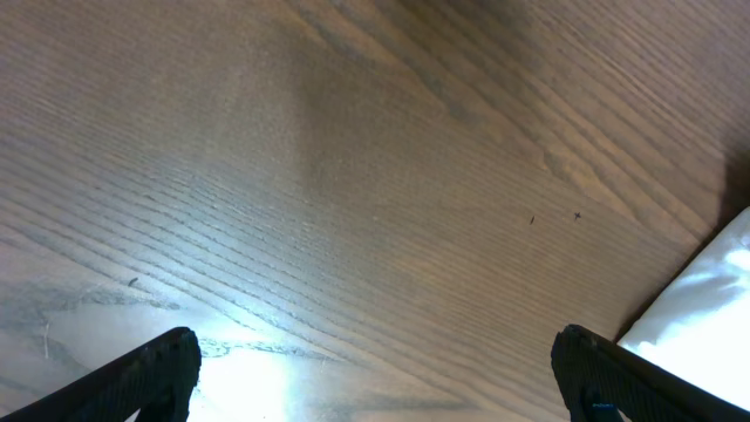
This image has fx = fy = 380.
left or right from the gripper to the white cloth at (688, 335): right
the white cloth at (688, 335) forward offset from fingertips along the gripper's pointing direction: 142mm
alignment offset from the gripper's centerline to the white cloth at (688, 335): 232mm right / 134mm down
